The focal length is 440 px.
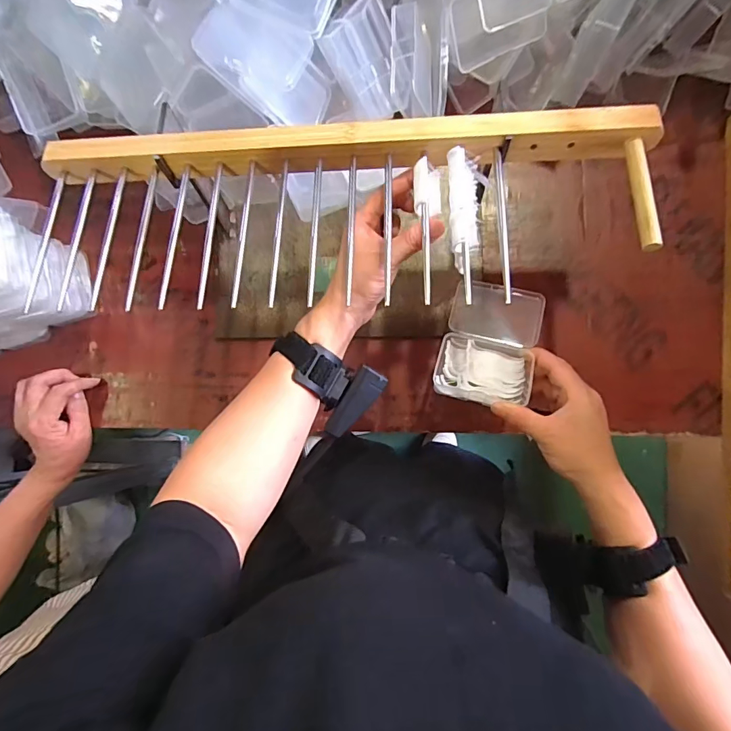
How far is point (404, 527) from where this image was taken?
35.0cm

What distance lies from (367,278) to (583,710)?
0.289 metres

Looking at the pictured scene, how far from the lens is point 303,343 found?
1.173 feet

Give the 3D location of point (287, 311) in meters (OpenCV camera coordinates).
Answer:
(-0.088, -0.061, 0.494)

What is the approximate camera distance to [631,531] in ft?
1.160

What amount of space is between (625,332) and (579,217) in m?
0.136

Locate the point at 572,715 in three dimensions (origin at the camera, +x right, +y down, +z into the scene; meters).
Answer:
(0.085, 0.143, 0.182)

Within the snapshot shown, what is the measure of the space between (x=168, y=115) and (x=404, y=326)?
296 millimetres

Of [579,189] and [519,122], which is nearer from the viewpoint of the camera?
[519,122]

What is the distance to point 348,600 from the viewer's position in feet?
0.704

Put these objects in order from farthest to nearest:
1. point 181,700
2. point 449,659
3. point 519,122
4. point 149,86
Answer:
point 149,86 > point 519,122 > point 449,659 > point 181,700

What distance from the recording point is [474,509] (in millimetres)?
394

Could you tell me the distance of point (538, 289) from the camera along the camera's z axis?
481mm

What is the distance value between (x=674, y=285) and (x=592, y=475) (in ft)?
0.827

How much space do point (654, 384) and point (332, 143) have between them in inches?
15.59

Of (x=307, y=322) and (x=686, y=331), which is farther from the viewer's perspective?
(x=686, y=331)

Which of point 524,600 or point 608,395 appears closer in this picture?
point 524,600

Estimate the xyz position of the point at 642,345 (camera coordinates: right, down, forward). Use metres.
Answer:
(0.291, -0.021, 0.469)

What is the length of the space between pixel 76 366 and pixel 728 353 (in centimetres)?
70.8

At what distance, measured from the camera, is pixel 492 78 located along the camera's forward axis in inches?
18.08

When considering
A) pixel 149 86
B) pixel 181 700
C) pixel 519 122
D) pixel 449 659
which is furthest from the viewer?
pixel 149 86

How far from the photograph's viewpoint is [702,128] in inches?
19.38

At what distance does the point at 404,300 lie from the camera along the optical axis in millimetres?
484
